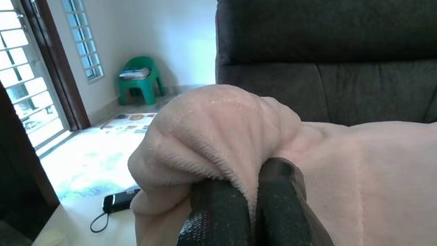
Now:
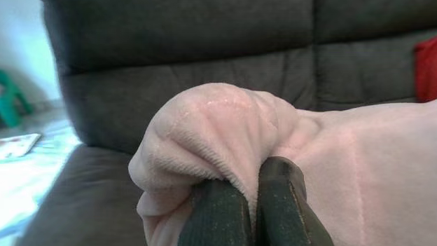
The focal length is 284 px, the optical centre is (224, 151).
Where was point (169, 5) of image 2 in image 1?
[331, 8]
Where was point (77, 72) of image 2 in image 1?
[234, 63]
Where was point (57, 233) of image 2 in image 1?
hidden
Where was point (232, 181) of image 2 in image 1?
moved
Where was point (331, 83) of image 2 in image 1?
out of view
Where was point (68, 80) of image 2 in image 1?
[225, 70]
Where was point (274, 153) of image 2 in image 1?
moved
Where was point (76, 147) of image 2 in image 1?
hidden
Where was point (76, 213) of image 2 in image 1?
hidden
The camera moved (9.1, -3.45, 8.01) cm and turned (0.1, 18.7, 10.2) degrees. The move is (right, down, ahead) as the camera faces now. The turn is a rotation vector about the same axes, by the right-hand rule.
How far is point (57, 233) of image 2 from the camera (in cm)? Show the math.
In image 1: hidden, so can't triangulate
Depth by eye ≈ 44.2 cm
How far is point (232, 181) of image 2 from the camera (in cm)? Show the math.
In image 1: it moved, so can't triangulate
Depth by eye ≈ 6.9 cm
